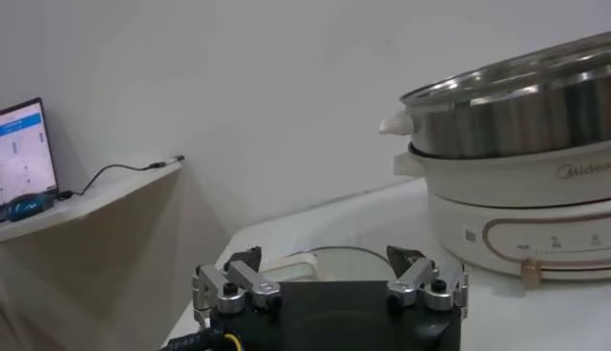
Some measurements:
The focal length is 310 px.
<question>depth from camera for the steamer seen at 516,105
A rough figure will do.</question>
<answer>Looks like 28cm.</answer>
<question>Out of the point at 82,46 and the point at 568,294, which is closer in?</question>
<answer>The point at 568,294 is nearer the lens.</answer>
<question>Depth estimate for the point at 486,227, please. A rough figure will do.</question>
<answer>Its depth is about 34cm.</answer>
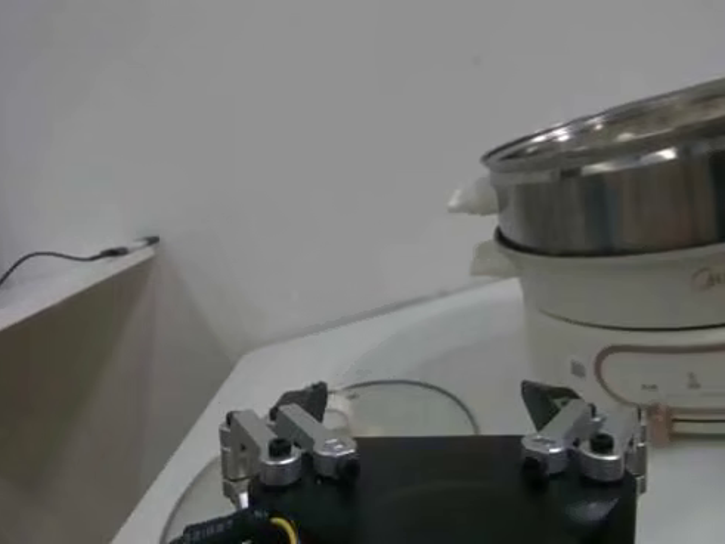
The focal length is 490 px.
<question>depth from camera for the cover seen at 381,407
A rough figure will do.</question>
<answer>Looks like 51cm.</answer>
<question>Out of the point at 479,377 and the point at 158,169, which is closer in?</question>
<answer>The point at 479,377 is nearer the lens.</answer>
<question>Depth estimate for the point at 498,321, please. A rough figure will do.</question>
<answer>Its depth is about 61cm.</answer>
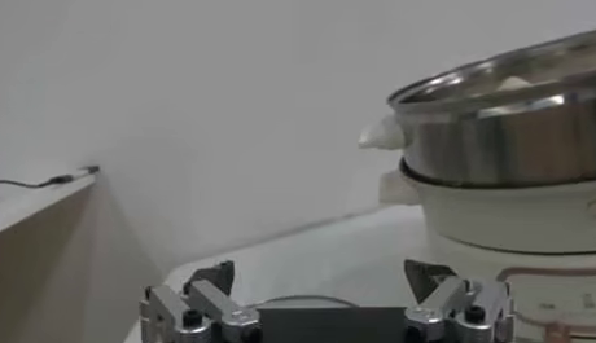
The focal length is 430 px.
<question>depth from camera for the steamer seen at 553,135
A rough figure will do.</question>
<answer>Looks like 28cm.</answer>
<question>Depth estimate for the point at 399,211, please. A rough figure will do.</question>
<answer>Its depth is about 72cm.</answer>
